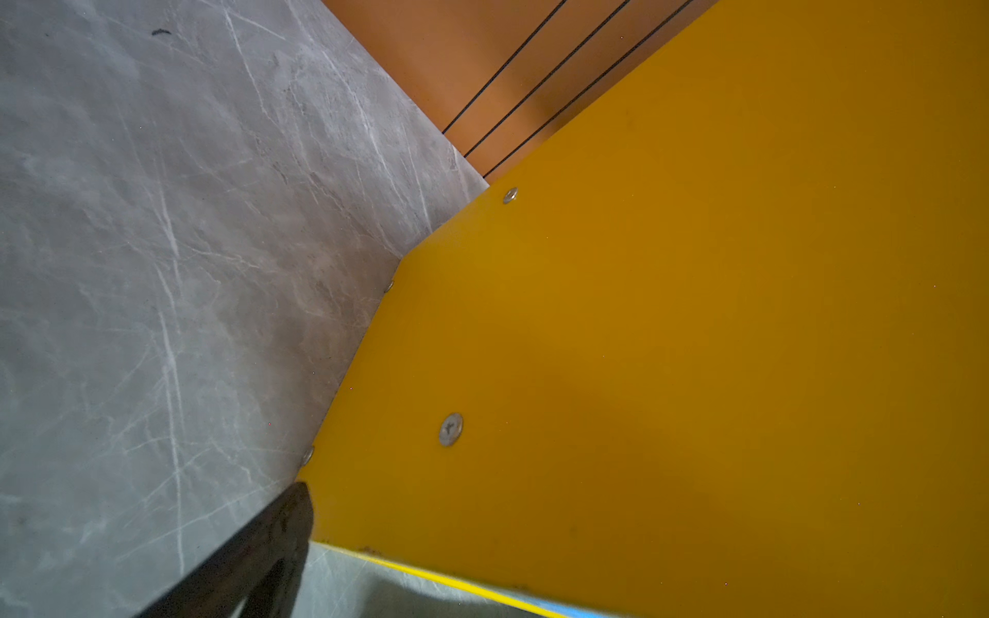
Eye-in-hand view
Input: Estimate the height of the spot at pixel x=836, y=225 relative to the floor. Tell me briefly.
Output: Its height is 24.5 centimetres.
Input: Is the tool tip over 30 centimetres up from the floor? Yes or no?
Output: No.
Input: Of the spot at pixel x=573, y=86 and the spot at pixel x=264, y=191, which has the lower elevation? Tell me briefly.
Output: The spot at pixel x=264, y=191 is lower.
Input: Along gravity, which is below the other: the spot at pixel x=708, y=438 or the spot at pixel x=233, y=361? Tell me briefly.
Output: It's the spot at pixel x=233, y=361.
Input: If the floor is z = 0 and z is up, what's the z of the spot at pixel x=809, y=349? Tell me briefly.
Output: It's 23.4 centimetres up.
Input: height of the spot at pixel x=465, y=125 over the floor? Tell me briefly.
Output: It's 1.7 centimetres up.
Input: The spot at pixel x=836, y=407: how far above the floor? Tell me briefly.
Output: It's 23.4 centimetres up.
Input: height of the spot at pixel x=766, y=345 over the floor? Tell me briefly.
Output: It's 22.9 centimetres up.
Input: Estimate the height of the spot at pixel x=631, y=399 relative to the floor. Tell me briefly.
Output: Its height is 20.3 centimetres.
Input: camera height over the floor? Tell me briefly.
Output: It's 23.6 centimetres up.
